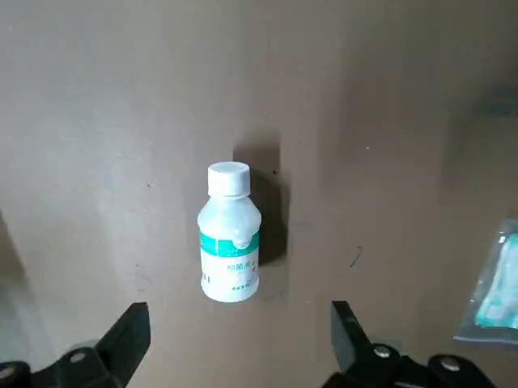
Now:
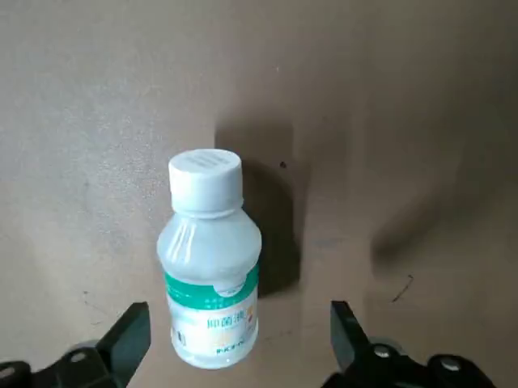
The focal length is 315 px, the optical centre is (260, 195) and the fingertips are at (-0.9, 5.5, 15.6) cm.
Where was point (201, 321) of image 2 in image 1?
[224, 265]
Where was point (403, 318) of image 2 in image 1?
[358, 279]
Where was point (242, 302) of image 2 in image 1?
[249, 255]
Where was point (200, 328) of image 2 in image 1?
[223, 270]
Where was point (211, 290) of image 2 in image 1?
[231, 244]
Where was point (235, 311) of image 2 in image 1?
[245, 260]
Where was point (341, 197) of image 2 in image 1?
[311, 193]
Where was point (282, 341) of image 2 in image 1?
[275, 300]
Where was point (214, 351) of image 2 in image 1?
[231, 288]
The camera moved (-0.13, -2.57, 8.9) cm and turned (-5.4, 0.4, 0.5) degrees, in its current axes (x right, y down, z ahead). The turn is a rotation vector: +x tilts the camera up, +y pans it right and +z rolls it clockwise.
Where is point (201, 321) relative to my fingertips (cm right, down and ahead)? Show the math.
Match in image 1: (224, 265)
Lens distortion: small
Corrected for the turn = (224, 265) rotated by (5.4, -0.4, -0.5) degrees = (223, 235)
Disparity in y = 235 - 321 = -86 px
Pixels from centre = 235 - 195 = 40 px
Depth = (focal length × move down - pixels from centre × move ahead) / disparity = (315 × (-2.57) - 40 × 8.9) / (-86) = (-809.55 - 356) / (-86) = -1165.55 / (-86) = 13.6 cm
Right of the camera = (x - centre x) × depth / focal length = (201 - 260) × 13.6 / 315 = -2.5 cm
Down from the camera = (y - centre y) × depth / focal length = (321 - 195) × 13.6 / 315 = 5.4 cm
From the fingertips = (right, down, depth) - fingertips = (-2.5, 5.4, 13.6) - (-0.9, 5.5, 15.6) = (-1.6, -0.1, -2.0) cm
Would closing now pinch that exact spot? yes
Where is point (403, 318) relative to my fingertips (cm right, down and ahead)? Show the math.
Match in image 1: (358, 279)
Lens distortion: small
Corrected for the turn = (358, 279) rotated by (5.4, -0.4, -0.5) degrees = (354, 247)
Disparity in y = 247 - 318 = -71 px
Pixels from centre = 247 - 195 = 52 px
Depth = (focal length × move down - pixels from centre × move ahead) / disparity = (315 × (-2.57) - 52 × 8.9) / (-71) = (-809.55 - 462.8) / (-71) = -1272.35 / (-71) = 17.9 cm
Right of the camera = (x - centre x) × depth / focal length = (403 - 260) × 17.9 / 315 = 8.1 cm
Down from the camera = (y - centre y) × depth / focal length = (318 - 195) × 17.9 / 315 = 7.0 cm
From the fingertips = (right, down, depth) - fingertips = (8.1, 7.0, 17.9) - (-0.9, 5.5, 15.6) = (9.0, 1.5, 2.3) cm
Would closing now pinch that exact spot? no
